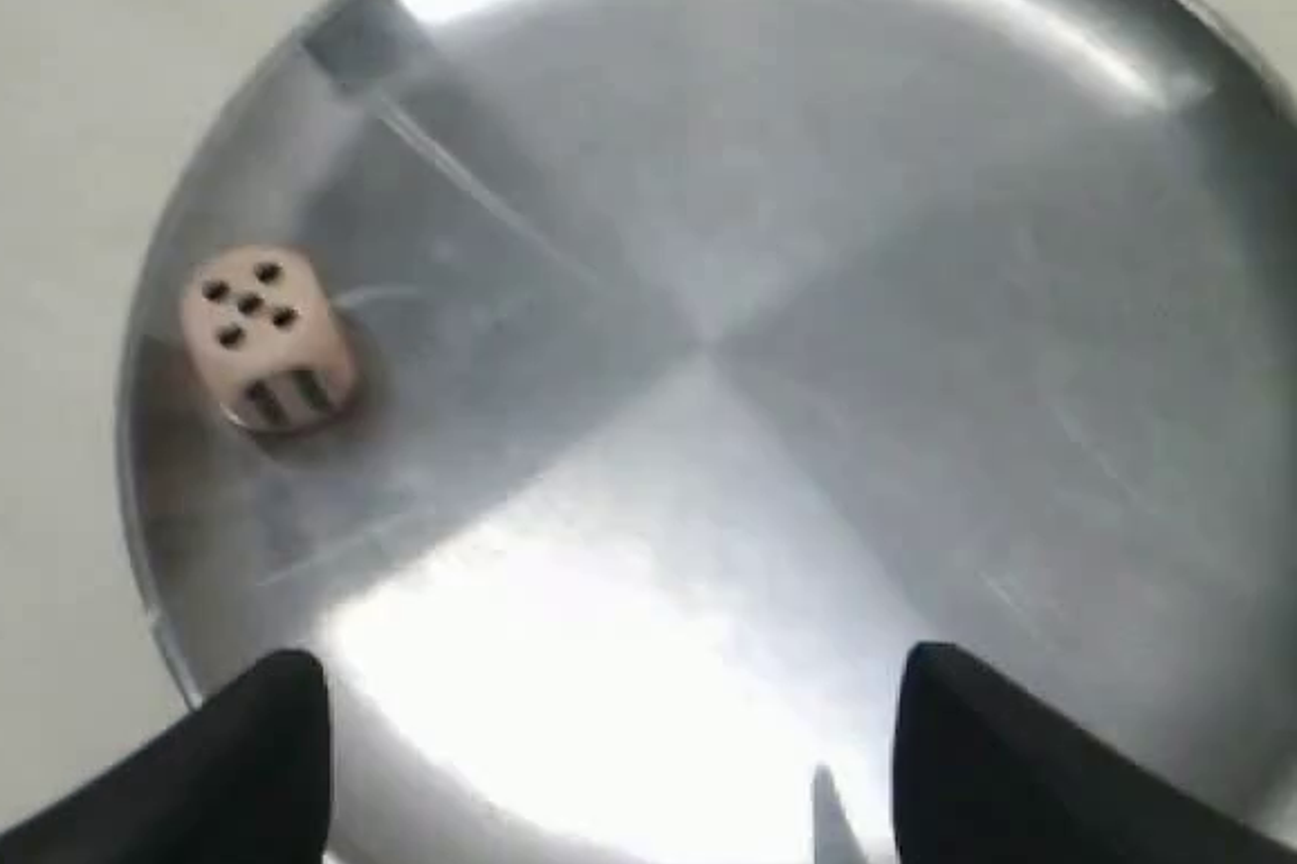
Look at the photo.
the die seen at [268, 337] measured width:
3 cm.
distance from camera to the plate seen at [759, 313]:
25 cm.
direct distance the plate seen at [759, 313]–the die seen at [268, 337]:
11 cm.
